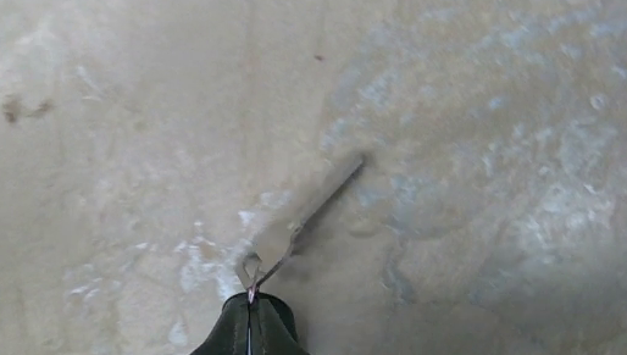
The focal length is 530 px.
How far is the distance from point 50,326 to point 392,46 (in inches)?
6.04

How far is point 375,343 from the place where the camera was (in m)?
0.171

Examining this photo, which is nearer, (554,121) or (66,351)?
(554,121)

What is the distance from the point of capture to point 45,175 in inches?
6.95

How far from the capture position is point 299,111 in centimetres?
16.5

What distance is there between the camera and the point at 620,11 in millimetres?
153

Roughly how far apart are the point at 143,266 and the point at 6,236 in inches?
2.13

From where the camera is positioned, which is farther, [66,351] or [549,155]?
[66,351]

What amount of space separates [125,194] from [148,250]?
0.021 meters

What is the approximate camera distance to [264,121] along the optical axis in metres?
0.166

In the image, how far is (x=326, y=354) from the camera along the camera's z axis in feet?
0.570

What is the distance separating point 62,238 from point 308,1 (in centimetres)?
11.5

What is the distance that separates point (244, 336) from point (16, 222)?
0.113 m

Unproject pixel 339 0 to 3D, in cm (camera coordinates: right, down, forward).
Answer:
(0.7, -5.1, 16.0)

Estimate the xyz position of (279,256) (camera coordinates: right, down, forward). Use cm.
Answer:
(-1.1, 2.6, 17.1)

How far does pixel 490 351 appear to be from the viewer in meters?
0.168

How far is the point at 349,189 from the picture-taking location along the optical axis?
16.6cm

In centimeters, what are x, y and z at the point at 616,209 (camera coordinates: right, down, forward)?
(8.6, 0.9, 15.9)

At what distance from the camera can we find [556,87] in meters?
0.157

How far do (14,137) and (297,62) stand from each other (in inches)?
4.02
